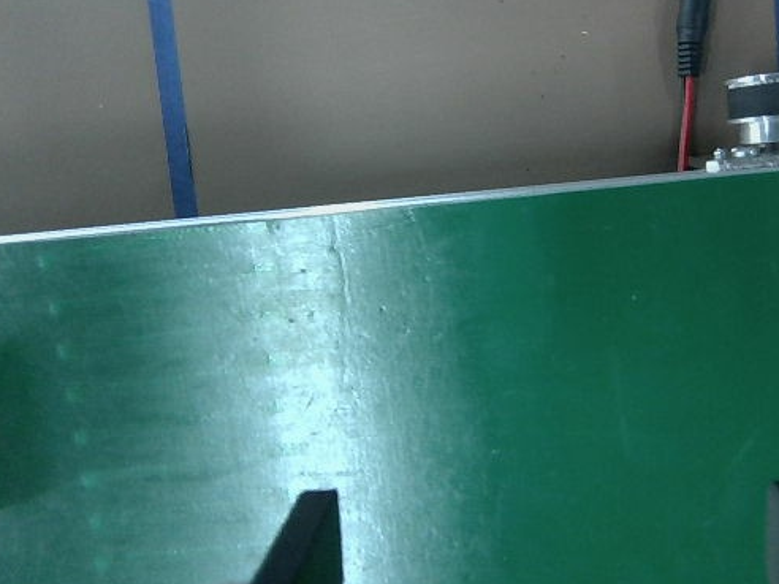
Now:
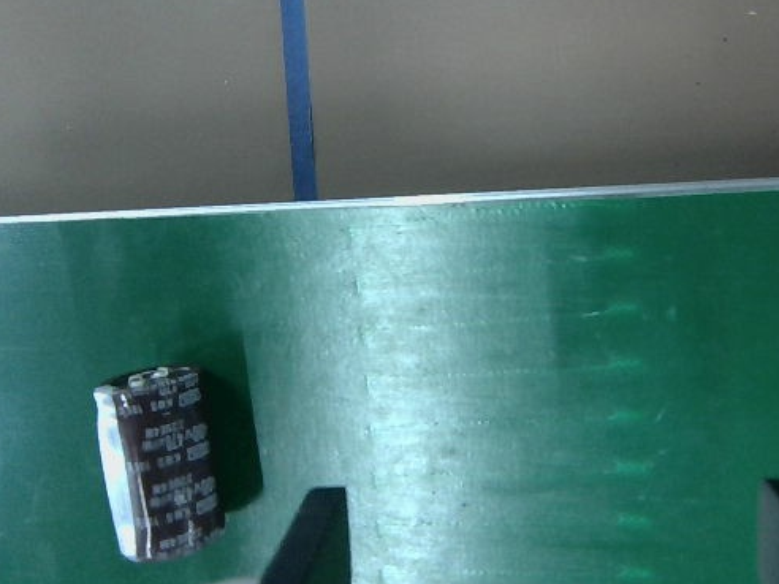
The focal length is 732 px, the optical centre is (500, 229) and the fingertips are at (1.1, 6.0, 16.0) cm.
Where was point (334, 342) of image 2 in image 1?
[238, 350]
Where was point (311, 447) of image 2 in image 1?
[229, 449]
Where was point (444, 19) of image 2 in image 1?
[310, 43]
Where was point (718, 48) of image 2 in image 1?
[557, 64]
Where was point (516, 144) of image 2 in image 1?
[385, 157]
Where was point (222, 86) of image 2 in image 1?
[97, 110]
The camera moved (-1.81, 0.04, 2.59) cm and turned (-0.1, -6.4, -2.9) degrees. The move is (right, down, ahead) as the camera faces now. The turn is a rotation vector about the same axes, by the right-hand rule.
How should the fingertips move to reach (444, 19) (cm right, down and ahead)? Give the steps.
Same point in image 1: (310, 43)
Lens distortion: small
With the camera's turn undone = (310, 43) rotated by (0.1, 6.4, 2.9) degrees = (404, 39)
Disparity in x = 404 - 444 = -40 px
Pixels from centre = 404 - 500 = -96 px
Depth = (focal length * move right - pixels from centre * move ahead) / disparity = (732 * (-1.81) - (-96) * 2.59) / (-40) = (-1324.92 - (-248.64)) / (-40) = -1076.28 / (-40) = 26.9 cm
Right of the camera = (x - centre x) * depth / focal length = (444 - 500) * 26.9 / 732 = -2.1 cm
Down from the camera = (y - centre y) * depth / focal length = (19 - 229) * 26.9 / 732 = -7.7 cm
From the fingertips = (right, down, depth) - fingertips = (-2.1, -7.7, 26.9) - (1.1, 6.0, 16.0) = (-3.2, -13.7, 10.9) cm
Between the fingers? no
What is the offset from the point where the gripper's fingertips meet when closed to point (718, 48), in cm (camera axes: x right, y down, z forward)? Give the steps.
Same point in image 1: (557, 64)
Lens distortion: small
With the camera's turn undone = (557, 64) rotated by (0.1, 6.4, 2.9) degrees = (649, 65)
Disparity in x = 649 - 718 = -69 px
Pixels from centre = 649 - 500 = 149 px
Depth = (focal length * move right - pixels from centre * move ahead) / disparity = (732 * (-1.81) - 149 * 2.59) / (-69) = (-1324.92 - 385.91) / (-69) = -1710.83 / (-69) = 24.8 cm
Right of the camera = (x - centre x) * depth / focal length = (718 - 500) * 24.8 / 732 = 7.4 cm
Down from the camera = (y - centre y) * depth / focal length = (48 - 229) * 24.8 / 732 = -6.1 cm
From the fingertips = (right, down, depth) - fingertips = (7.4, -6.1, 24.8) - (1.1, 6.0, 16.0) = (6.3, -12.1, 8.8) cm
Between the fingers? no
